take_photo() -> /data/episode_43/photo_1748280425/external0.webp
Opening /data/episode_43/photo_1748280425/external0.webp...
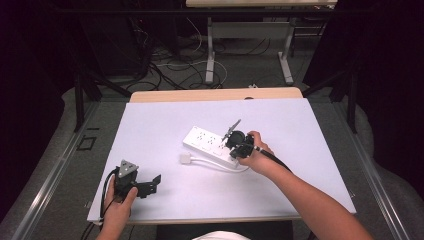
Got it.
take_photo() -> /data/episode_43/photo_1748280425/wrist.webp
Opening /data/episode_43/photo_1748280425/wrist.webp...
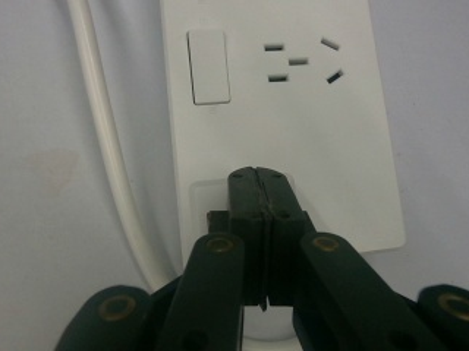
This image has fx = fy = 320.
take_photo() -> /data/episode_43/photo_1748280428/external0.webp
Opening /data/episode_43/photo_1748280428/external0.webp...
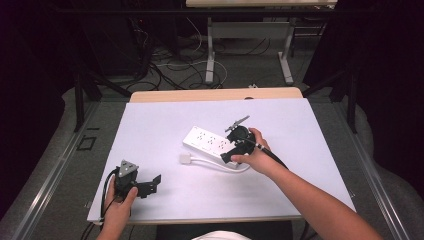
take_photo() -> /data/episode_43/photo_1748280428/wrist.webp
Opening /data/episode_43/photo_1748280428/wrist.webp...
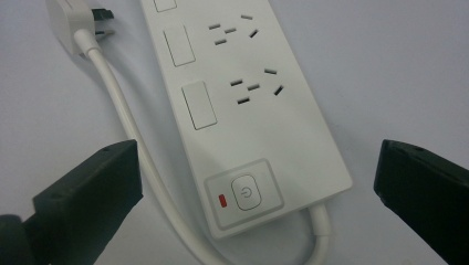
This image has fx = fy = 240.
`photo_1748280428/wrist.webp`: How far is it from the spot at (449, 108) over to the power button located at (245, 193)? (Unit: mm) About 166 millimeters.
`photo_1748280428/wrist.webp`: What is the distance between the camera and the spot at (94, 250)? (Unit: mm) About 66 millimeters.
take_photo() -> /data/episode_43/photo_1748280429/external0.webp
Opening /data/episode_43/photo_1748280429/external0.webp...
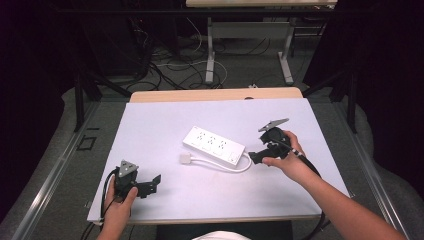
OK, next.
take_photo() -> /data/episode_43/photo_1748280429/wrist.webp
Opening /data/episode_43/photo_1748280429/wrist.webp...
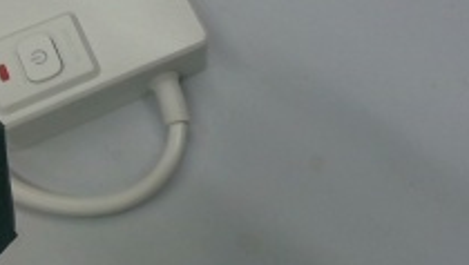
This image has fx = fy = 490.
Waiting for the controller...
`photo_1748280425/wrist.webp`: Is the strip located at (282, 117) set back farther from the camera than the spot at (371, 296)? Yep.
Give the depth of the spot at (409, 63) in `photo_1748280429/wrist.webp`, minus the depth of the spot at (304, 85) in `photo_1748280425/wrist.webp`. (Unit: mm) 94 millimeters.
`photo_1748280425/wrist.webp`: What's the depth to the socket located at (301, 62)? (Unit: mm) About 124 millimeters.
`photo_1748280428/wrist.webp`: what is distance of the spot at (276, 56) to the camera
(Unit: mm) About 154 millimeters.
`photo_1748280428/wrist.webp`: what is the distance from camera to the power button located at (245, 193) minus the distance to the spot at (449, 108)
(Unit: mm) About -44 millimeters.
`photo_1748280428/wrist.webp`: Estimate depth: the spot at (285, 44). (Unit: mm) About 157 millimeters.
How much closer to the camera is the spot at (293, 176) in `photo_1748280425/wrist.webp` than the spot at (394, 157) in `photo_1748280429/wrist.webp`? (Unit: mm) 85 millimeters.
